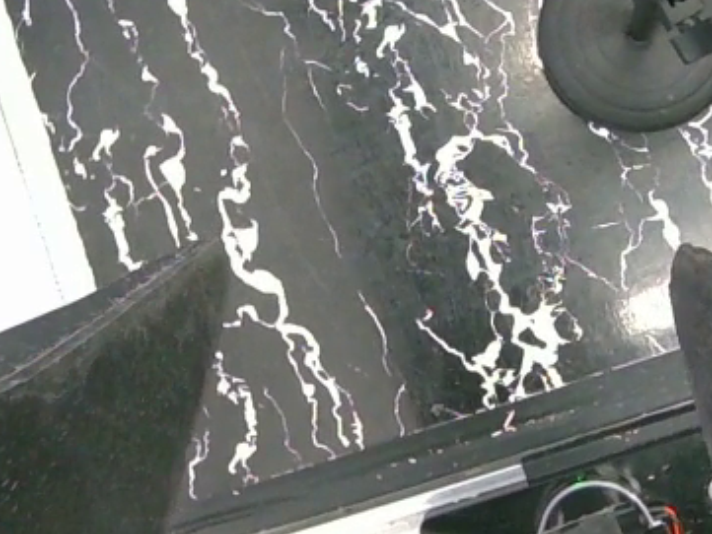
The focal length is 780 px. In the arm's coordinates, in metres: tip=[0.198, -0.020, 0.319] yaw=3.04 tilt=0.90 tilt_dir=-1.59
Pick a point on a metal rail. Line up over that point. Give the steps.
Metal rail: pixel (409, 523)
Going straight down, the gripper lands at: (500, 209)
Error right in the picture ≈ -0.053 m
Error up in the picture ≈ -0.190 m
Picture right, in the arm's axes = (cos(yaw), sin(yaw)) = (cos(3.04), sin(3.04)) = (-0.995, 0.101)
Picture up, in the arm's axes = (-sin(yaw), cos(yaw)) = (-0.101, -0.995)
Move = error right × picture right + error up × picture up = -0.053 × (-0.995, 0.101) + (-0.190) × (-0.101, -0.995) = (0.072, 0.184) m
New position = tip + move = (0.198, -0.020) + (0.072, 0.184) = (0.270, 0.164) m
Length of the move = √(0.072² + 0.184²) = 0.198 m
Already lined up (within 0.02 m)? 0.198 ≥ 0.02, so no
